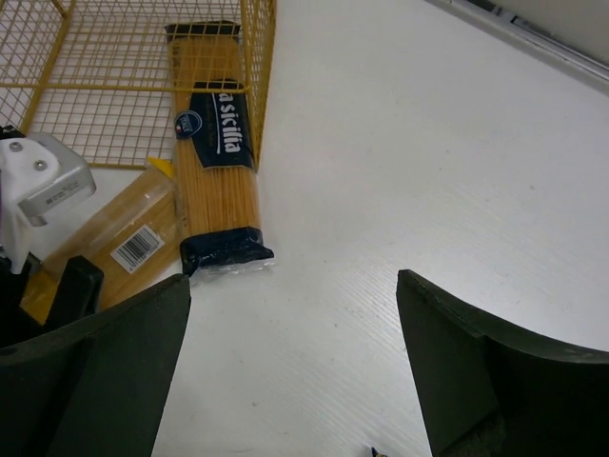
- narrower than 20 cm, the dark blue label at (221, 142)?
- yes
